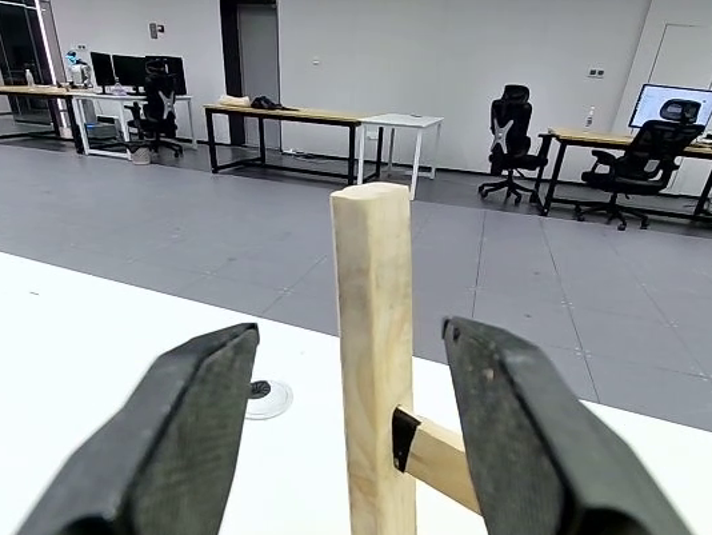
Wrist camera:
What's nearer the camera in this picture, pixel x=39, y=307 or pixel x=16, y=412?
pixel x=16, y=412
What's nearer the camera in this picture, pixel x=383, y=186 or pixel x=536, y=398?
pixel x=536, y=398
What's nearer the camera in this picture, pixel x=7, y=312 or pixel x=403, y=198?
pixel x=403, y=198
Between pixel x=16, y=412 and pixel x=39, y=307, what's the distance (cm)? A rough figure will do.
18
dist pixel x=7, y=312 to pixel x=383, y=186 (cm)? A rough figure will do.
53
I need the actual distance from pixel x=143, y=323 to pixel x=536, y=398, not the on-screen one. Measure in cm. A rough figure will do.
47
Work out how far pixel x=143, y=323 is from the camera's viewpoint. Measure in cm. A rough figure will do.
45
